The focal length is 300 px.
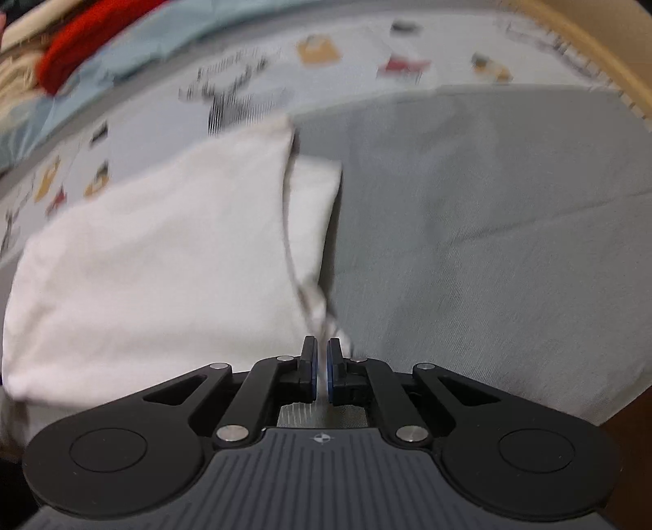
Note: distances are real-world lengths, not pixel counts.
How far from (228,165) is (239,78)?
0.222 meters

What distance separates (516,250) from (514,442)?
0.691 ft

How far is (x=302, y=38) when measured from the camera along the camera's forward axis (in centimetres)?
42.1

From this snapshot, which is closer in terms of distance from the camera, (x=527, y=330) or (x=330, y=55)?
(x=527, y=330)

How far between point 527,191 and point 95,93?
98.9 cm

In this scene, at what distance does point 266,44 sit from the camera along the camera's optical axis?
435 millimetres

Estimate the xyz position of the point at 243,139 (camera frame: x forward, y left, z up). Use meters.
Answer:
(0.299, 0.087, 0.145)

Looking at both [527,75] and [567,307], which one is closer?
[567,307]

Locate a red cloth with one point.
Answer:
[82,44]

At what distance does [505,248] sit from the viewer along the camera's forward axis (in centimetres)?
21.6

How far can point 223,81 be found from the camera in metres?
0.399

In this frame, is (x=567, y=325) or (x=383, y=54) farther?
(x=383, y=54)

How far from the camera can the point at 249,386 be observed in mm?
78

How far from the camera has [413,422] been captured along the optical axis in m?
0.060

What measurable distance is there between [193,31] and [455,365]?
81.9cm

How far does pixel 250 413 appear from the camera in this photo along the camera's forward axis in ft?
0.212

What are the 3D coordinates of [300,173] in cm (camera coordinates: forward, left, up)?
(27.1, 2.1, 9.3)

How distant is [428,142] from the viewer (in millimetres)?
271

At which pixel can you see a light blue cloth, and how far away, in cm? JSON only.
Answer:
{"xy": [162, 36], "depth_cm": 51.2}
